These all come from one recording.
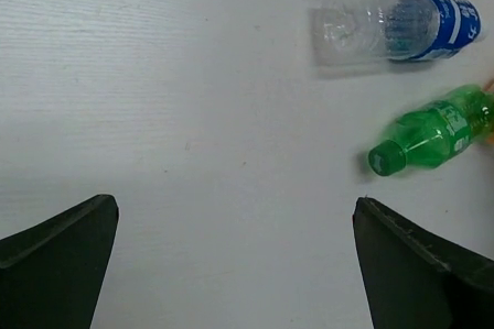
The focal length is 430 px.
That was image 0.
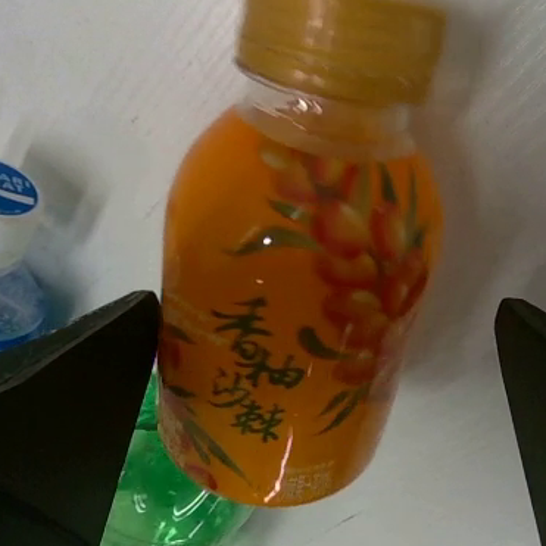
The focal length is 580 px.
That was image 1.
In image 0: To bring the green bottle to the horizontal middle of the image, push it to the left.
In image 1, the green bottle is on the left.
